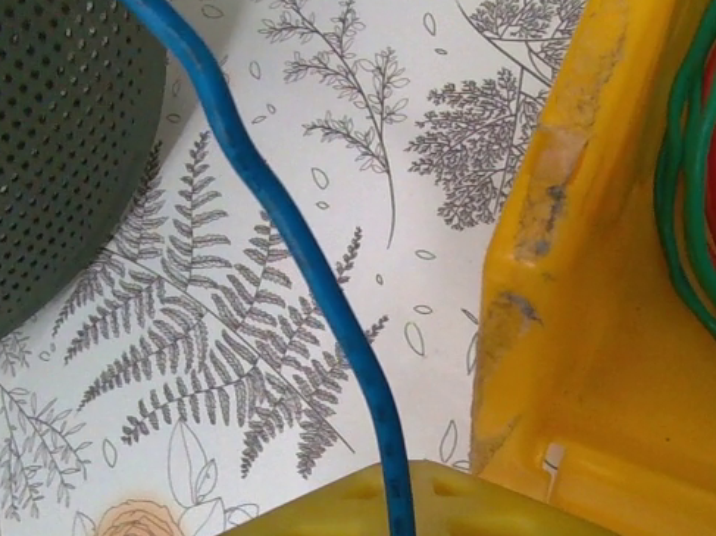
Query: What depth would a depth sensor at the camera report for the spool flange at (13, 110), in cm? Round it.
Result: 16
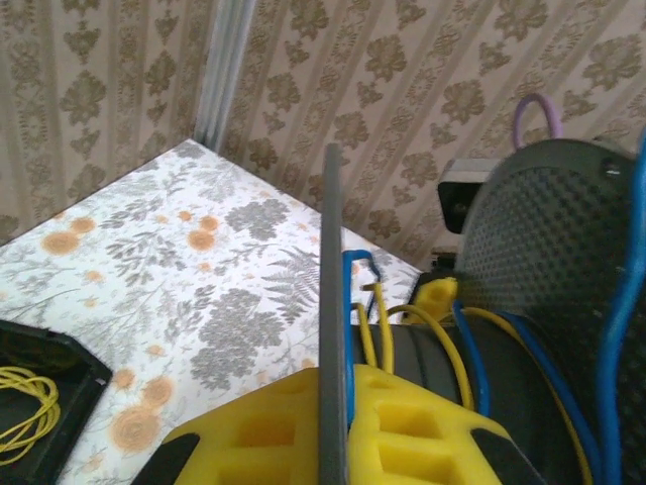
Query: What depth would a depth sensor at the camera report for the black case at (85, 397), in cm? Round it.
Result: 37
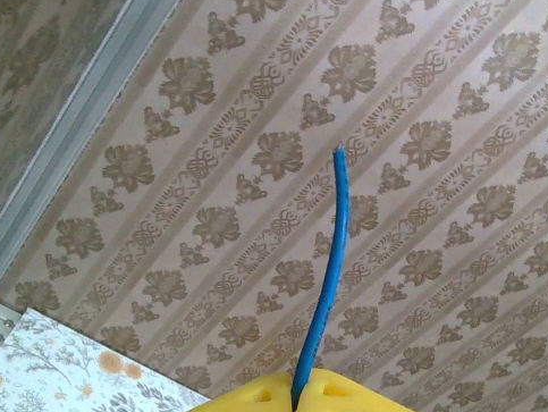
Query: What depth would a depth sensor at the camera report for the surface at (378, 294), in cm? Round it.
Result: 68
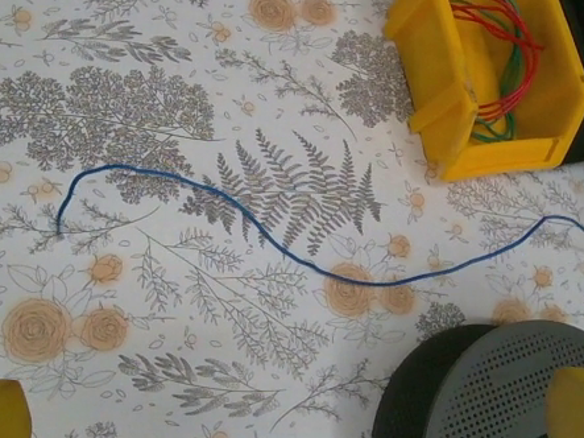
Query: What depth would a depth sensor at the camera report for the surface at (140, 141), in cm? Round it.
Result: 37
